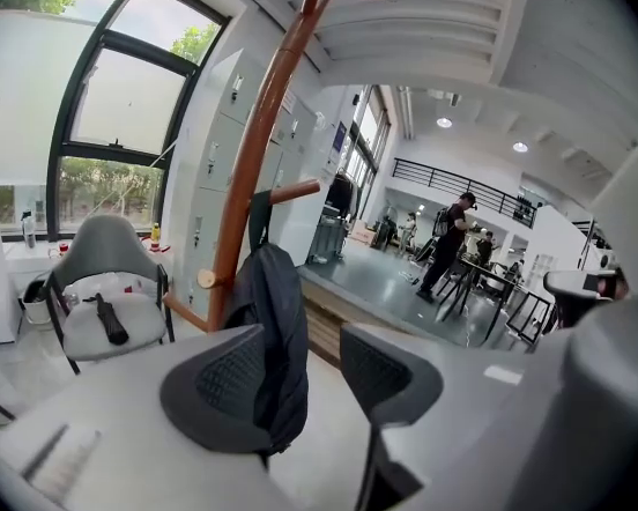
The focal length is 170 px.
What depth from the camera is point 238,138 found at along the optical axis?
0.867m

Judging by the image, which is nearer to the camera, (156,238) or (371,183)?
(156,238)

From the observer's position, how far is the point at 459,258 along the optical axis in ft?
6.929

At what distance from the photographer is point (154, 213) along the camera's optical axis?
3.823 ft

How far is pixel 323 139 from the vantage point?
1672 mm

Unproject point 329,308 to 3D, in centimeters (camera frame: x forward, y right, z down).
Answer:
(165.7, 10.8, 50.8)

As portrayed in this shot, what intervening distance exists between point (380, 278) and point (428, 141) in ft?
19.415

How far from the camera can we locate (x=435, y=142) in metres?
4.977

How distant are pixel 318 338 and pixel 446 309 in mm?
2058

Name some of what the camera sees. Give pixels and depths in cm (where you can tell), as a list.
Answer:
- backpack (277, 318)
- coat rack (256, 168): 17.6 cm

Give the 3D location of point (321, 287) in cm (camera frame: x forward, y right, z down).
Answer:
(201.3, 3.5, 37.0)

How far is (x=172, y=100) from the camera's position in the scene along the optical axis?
801mm

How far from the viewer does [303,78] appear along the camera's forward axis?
1415 millimetres

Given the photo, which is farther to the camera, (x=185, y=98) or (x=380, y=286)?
(x=380, y=286)

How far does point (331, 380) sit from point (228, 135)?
1.759 m

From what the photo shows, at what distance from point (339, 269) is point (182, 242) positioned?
194.2cm

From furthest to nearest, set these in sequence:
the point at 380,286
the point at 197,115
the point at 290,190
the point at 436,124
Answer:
the point at 436,124
the point at 380,286
the point at 197,115
the point at 290,190

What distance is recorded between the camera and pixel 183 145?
0.906 m
